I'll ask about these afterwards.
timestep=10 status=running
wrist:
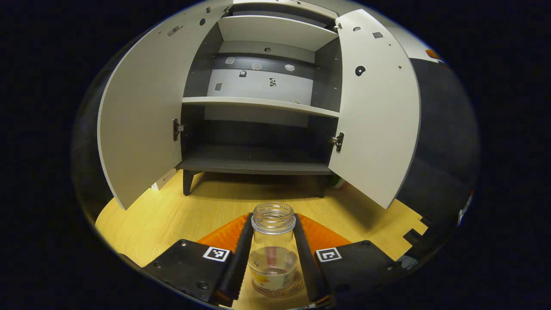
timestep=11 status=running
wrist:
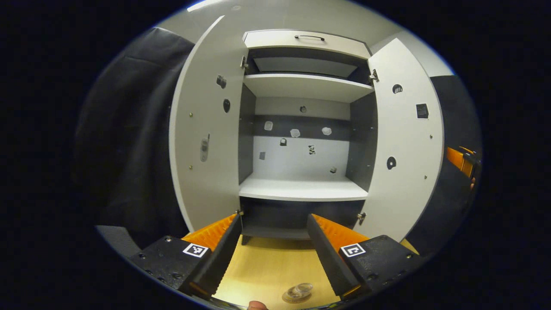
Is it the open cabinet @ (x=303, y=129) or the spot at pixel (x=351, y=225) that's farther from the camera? The open cabinet @ (x=303, y=129)
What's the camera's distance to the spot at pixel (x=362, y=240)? 0.075 m
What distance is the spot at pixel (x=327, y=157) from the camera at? 0.643 m
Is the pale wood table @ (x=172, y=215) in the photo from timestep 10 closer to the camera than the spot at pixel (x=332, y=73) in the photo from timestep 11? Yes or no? Yes
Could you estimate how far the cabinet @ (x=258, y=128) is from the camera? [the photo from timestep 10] 0.584 m
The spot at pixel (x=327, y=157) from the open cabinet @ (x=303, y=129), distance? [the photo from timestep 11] 0.192 m
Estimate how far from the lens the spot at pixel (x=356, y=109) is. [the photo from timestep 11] 0.510 m
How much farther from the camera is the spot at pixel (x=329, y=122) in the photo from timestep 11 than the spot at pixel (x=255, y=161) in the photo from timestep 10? 0.195 m
